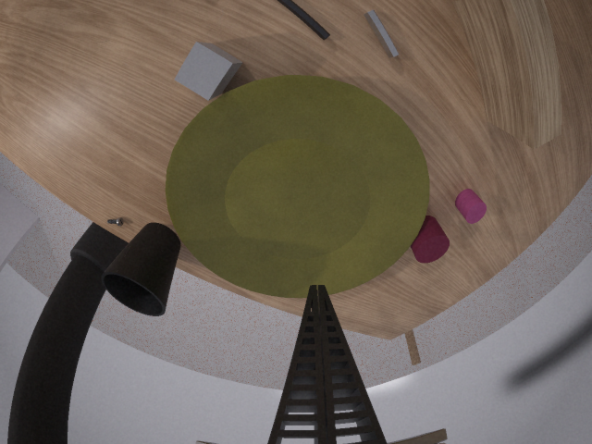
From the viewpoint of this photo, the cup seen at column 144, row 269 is 16.7 cm away.
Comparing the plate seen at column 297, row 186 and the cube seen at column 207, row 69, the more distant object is the plate.
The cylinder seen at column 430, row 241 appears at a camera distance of 18.9 cm.
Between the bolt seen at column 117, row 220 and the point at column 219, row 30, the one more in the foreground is the point at column 219, row 30.
